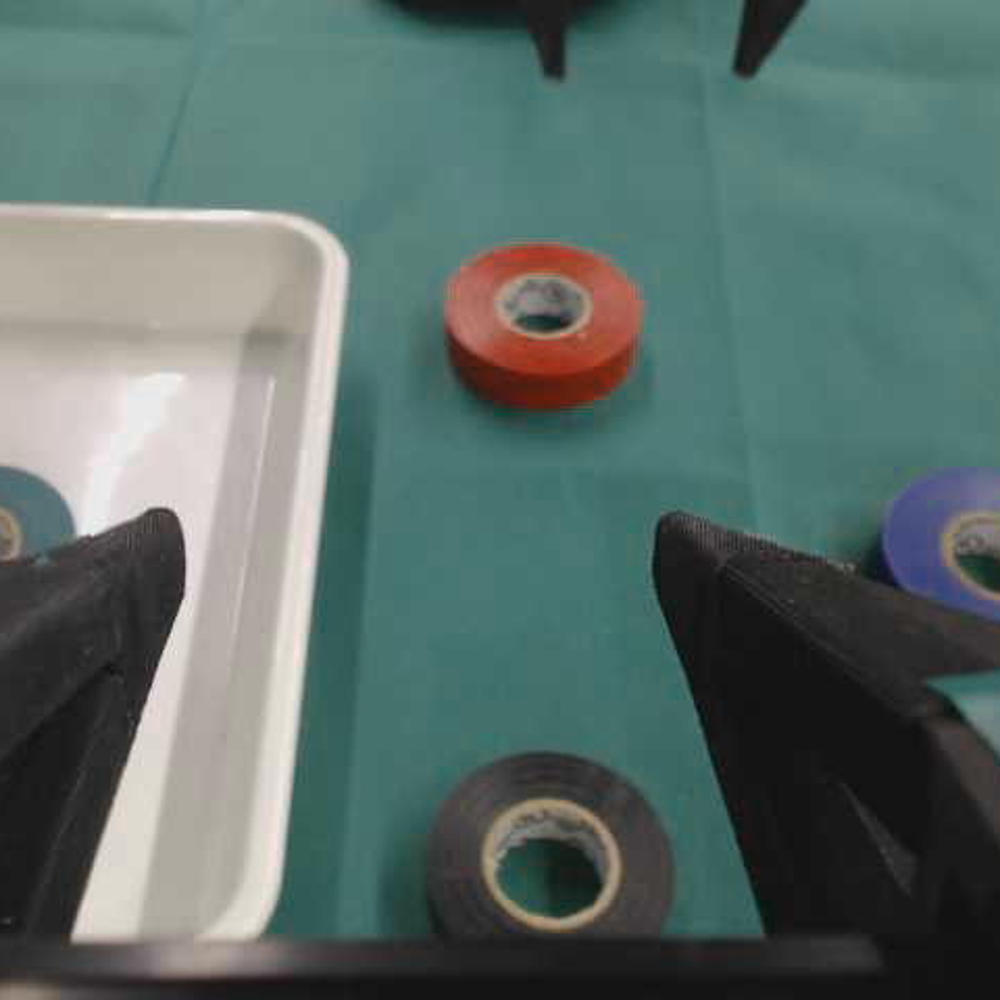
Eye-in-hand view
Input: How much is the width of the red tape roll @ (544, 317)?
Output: Approximately 7.3 centimeters.
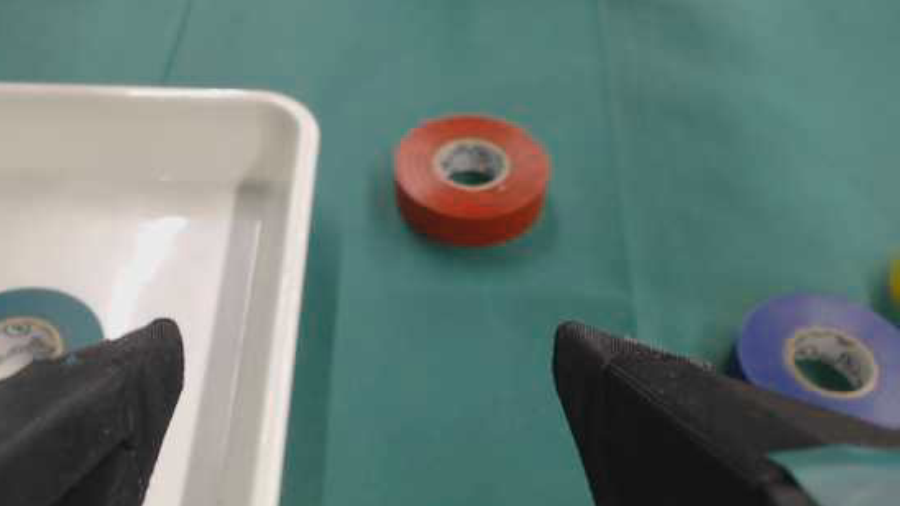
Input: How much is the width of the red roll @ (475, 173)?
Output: Approximately 7.2 centimeters.
